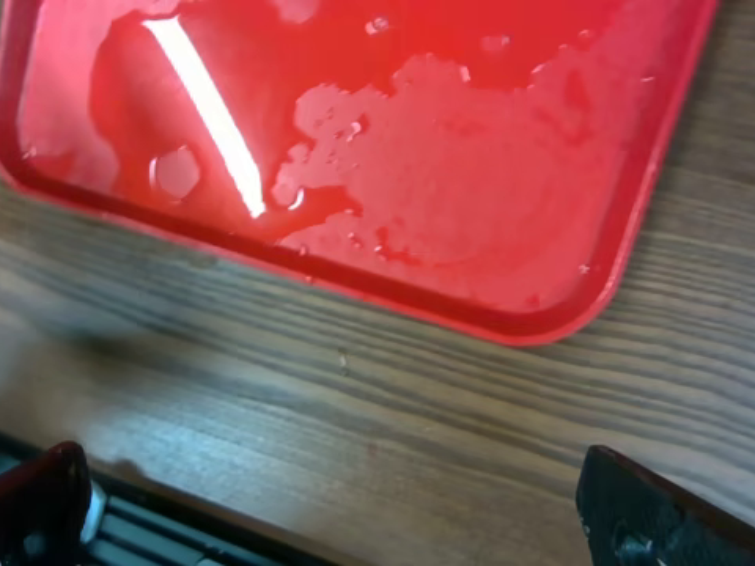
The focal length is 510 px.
> Measure how far the tray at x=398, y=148 is from the gripper's fingertips. Report lengths in centimetres.
22.3
